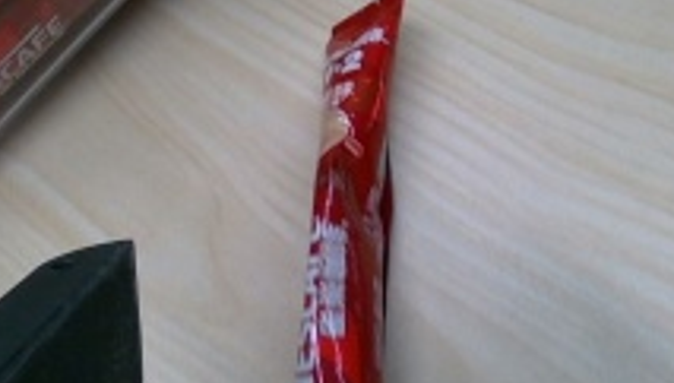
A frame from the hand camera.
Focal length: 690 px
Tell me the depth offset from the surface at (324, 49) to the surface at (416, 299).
Around -0.041 m
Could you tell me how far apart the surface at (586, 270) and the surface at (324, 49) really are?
Around 0.093 m
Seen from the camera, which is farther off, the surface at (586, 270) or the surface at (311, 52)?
The surface at (311, 52)
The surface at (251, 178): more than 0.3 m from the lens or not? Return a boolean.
False
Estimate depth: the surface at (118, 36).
Around 0.205 m
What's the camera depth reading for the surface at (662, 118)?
Around 0.175 m
